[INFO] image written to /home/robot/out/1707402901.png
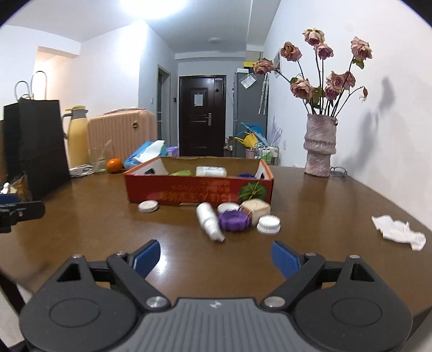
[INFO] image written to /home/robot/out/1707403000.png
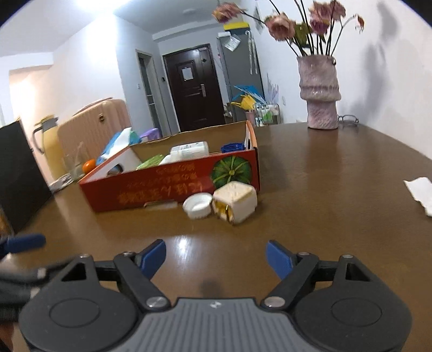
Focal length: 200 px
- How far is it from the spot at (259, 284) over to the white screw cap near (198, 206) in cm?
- Best guess: 13.8 centimetres.
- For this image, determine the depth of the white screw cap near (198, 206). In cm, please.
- 26.9 centimetres.
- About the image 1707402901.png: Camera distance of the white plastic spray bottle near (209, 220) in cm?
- Depth: 32.7 centimetres.
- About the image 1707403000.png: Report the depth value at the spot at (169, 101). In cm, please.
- It's 432.2 centimetres away.
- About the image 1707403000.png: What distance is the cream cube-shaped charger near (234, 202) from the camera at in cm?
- I'd estimate 23.2 centimetres.
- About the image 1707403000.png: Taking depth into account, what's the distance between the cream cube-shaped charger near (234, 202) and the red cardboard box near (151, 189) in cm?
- 14.3 centimetres
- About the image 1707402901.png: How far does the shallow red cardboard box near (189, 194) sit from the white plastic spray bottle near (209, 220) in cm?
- roughly 11.4 centimetres
